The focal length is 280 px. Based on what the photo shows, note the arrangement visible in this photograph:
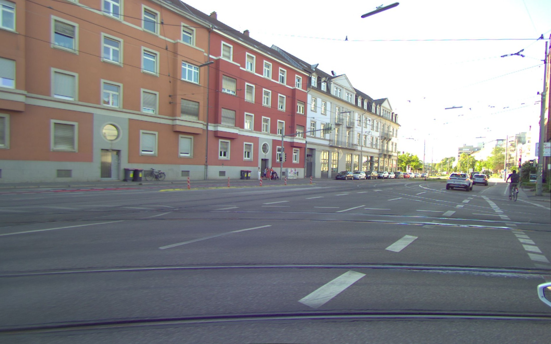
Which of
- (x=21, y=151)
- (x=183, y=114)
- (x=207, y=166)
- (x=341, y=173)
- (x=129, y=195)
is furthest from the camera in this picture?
(x=341, y=173)

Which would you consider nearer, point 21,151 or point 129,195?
point 129,195

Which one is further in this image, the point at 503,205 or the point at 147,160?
the point at 147,160

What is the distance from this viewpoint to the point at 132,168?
23.0 metres

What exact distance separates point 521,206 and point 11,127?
2830 centimetres

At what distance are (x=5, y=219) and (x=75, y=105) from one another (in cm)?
1678

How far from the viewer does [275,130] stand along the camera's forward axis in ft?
123

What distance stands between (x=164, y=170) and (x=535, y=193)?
2959 centimetres

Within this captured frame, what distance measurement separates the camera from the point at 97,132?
21508 mm

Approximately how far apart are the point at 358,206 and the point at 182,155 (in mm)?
20594

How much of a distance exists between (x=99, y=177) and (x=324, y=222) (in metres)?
21.0

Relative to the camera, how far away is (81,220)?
6.89 meters

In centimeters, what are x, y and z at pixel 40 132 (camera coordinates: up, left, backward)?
(267, 1590, -1893)

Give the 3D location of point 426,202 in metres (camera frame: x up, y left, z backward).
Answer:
(-1.24, -6.83, -12.91)

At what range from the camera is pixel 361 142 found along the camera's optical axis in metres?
59.3

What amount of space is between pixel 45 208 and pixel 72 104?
15.3 metres

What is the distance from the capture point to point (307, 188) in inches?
739

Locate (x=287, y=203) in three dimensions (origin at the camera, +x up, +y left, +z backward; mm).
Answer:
(-1118, -376, -11135)

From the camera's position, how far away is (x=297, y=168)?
41.8 meters

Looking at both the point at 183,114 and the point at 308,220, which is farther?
the point at 183,114

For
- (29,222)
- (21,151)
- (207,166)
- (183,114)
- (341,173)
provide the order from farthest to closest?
(341,173) > (207,166) > (183,114) > (21,151) > (29,222)

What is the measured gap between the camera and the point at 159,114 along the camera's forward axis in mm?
25129

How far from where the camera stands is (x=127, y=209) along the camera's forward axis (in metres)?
8.71
